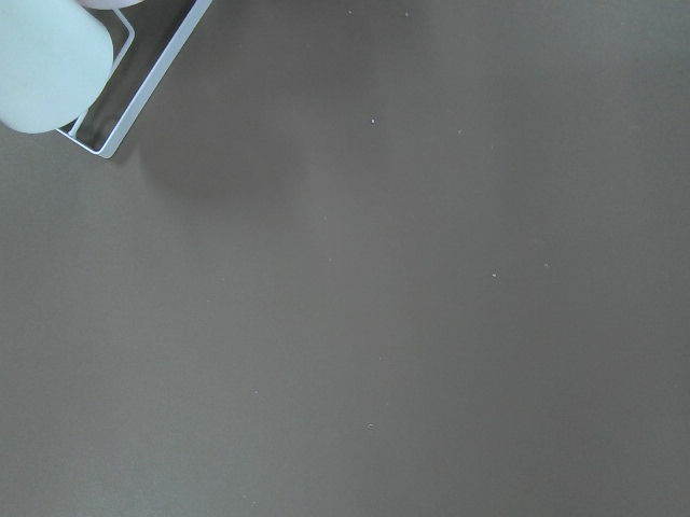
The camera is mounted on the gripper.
Prompt: Please report the distance between the lens and the point at x=315, y=109. Use centimeters. Number only.
Response: 35.1

Prompt: From where this photo was taken, how far away is the point at x=619, y=421 (centimeters)? Number only.
Response: 33.4

Prompt: what is distance of the point at x=97, y=405 to the camera
Use centimeters. Number only.
Response: 35.2

Prompt: How far into the scene is the point at x=72, y=278, counting from the camera (centimeters)? Number only.
Response: 35.6

Prompt: Is the point at x=334, y=37 nearer than 20 centimetres to the camera or not?
Response: no

Prompt: Would you say the point at x=583, y=145 lies more than 20 centimetres from where the camera is?
Response: yes

Prompt: how far between the point at x=58, y=476 and the point at x=97, y=405
Use centimeters. Number only.
Response: 5.8

Prompt: Measure the point at x=72, y=278 to the point at x=334, y=37, straight line. Use centimeters. Number only.
Response: 25.2

